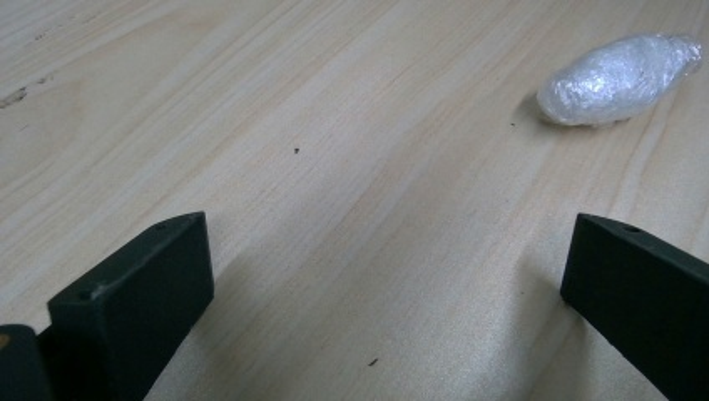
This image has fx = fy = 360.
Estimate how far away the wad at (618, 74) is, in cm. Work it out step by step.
True size ≈ 2.4 cm
Opposite edges: (606, 45), (636, 114)
Size in pixels = √((636 - 606)² + (114 - 45)²) = 75 px
Depth = focal length · true size / size in pixels = 360 · 2.4 / 75 = 11.5 cm
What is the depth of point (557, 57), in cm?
13.7
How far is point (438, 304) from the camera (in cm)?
9.6
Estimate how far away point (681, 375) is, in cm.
6.1
